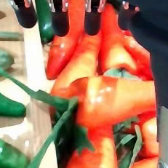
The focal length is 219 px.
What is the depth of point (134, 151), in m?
0.195
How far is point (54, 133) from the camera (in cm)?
17.1
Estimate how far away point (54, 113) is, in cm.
18.6
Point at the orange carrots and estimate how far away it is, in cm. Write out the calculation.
Pixel: (98, 109)
Opposite edges: (107, 76), (113, 123)
Size in the image = √((113 - 107)² + (123 - 76)²) = 47 px
Actual size ≈ 3.9 cm
Distance = focal length × actual size / size in the image = 219 × 3.9 / 47 = 18.2 cm
